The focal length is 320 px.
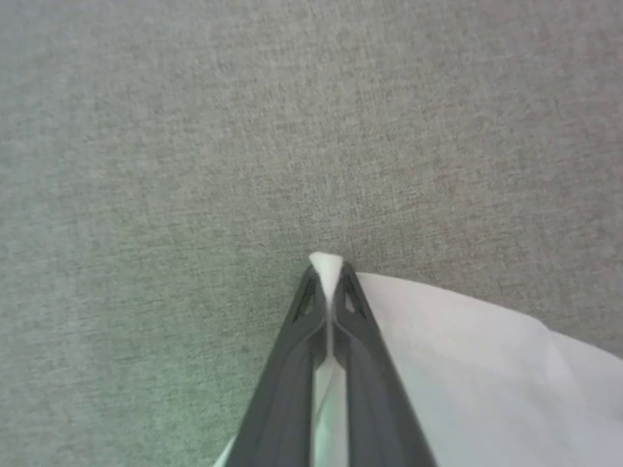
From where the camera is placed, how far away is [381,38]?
8.7 centimetres

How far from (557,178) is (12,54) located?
0.163 m

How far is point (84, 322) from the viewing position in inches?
3.70

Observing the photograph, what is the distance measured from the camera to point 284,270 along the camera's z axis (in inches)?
3.56

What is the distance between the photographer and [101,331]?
0.094 metres

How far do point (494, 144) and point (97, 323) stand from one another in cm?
12.0

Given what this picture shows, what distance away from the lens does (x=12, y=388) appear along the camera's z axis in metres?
0.097

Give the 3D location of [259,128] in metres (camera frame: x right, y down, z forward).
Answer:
(-0.014, -0.029, 0.090)

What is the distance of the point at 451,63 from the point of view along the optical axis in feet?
0.277

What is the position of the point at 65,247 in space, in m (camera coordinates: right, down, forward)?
(-0.068, 0.004, 0.094)

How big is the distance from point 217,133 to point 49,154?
4.9 cm

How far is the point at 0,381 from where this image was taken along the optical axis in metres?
0.097

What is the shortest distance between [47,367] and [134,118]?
74mm

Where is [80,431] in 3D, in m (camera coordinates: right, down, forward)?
(-0.065, 0.056, 0.095)

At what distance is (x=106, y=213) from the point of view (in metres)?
0.093

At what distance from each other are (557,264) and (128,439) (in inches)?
5.11

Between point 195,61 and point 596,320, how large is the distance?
0.444 ft

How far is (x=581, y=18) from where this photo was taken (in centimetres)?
8.0
